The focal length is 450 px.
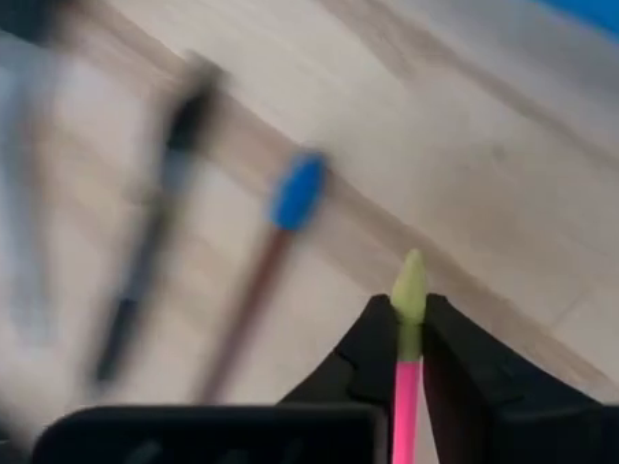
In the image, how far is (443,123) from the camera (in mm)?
117

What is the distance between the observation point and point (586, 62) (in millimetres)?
100

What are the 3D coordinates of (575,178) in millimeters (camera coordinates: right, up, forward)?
(67, 14, 105)

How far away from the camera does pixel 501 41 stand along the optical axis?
107 mm

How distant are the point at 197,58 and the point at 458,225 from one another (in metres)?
0.097

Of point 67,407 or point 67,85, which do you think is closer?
point 67,85

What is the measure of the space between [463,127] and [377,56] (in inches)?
1.23

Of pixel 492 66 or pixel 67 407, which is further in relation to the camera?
pixel 67 407

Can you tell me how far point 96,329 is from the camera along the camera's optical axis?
184 mm

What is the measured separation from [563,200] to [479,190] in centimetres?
2.1

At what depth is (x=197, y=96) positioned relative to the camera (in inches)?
5.73

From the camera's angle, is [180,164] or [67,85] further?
[67,85]

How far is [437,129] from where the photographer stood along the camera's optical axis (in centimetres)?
11.7

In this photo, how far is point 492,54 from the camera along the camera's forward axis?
0.356 feet

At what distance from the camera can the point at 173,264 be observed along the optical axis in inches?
6.41

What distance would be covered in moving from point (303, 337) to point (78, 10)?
136 mm

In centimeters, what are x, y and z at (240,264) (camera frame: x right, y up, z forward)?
(-2.2, -1.1, 15.1)
